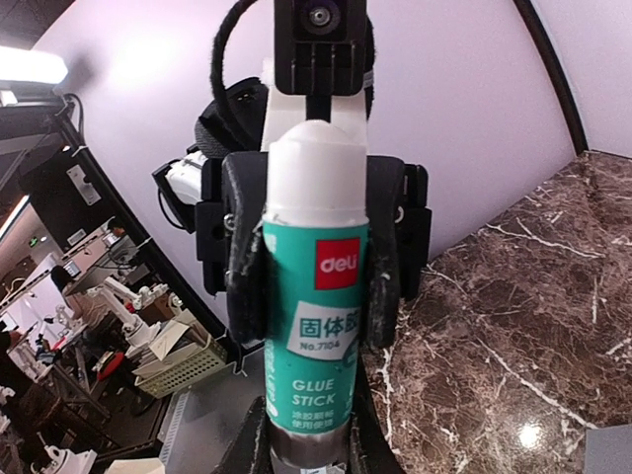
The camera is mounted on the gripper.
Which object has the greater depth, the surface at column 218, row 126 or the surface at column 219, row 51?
The surface at column 218, row 126.

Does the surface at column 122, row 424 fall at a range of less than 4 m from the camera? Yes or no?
Yes.

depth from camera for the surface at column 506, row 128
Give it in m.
0.640 m.

